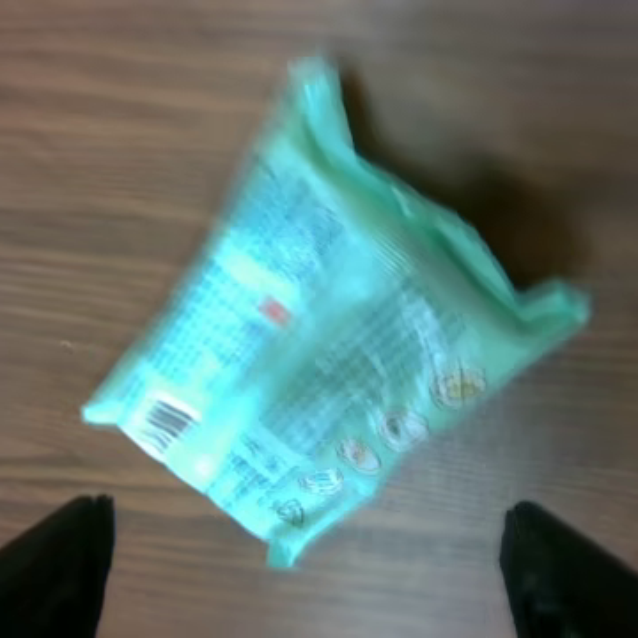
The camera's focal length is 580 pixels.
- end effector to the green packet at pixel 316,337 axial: 4.5 cm
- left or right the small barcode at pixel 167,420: Left
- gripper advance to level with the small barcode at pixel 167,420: 5.6 cm
